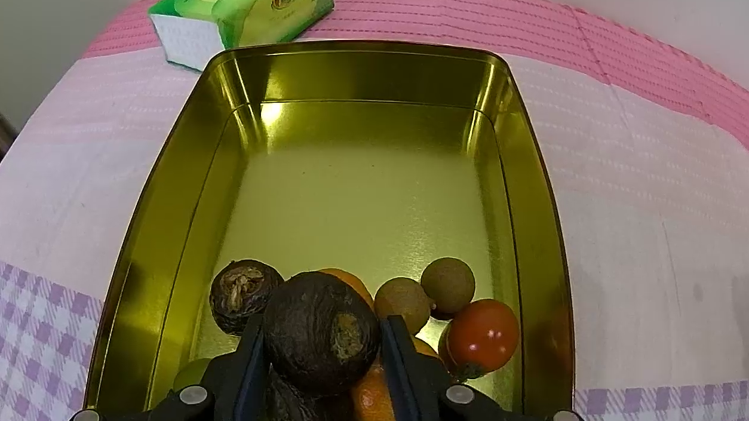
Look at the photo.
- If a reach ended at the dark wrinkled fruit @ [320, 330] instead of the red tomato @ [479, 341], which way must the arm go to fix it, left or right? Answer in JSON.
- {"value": "right"}
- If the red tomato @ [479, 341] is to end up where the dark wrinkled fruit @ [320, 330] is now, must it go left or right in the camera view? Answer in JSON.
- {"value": "left"}
